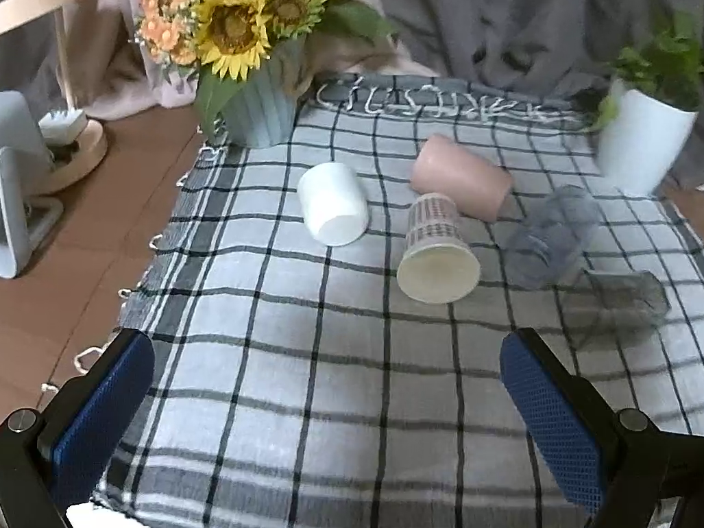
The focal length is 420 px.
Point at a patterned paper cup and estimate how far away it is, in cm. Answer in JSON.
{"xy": [435, 250], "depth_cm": 34.5}
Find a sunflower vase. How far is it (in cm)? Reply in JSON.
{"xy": [259, 103], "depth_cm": 52.8}
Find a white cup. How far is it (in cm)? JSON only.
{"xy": [333, 204], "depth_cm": 40.3}
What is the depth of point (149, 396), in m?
0.302
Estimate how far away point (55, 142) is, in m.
0.537
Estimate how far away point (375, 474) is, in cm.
25.8
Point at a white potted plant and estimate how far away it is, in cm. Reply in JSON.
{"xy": [643, 137], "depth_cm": 43.6}
